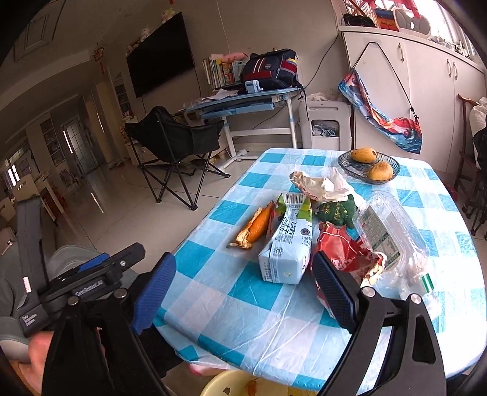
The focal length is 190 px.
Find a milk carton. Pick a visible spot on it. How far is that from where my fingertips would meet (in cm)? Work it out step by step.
Where the fingertips would meet: pixel (245, 256), depth ≈ 12.9 cm
Milk carton: pixel (285, 246), depth ≈ 17.8 cm
Forward = object depth - fingertip depth = 17.8 - 12.9 = 4.9 cm
Right of the fingertips ≈ 4.0 cm
Down from the fingertips ≈ 0.5 cm
Straight-line distance = sqrt(forward^2 + right^2 + down^2) = sqrt(4.9^2 + 4.0^2 + 0.5^2) = 6.3 cm
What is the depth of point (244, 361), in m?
0.13
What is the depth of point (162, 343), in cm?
24.7
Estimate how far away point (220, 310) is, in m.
0.18
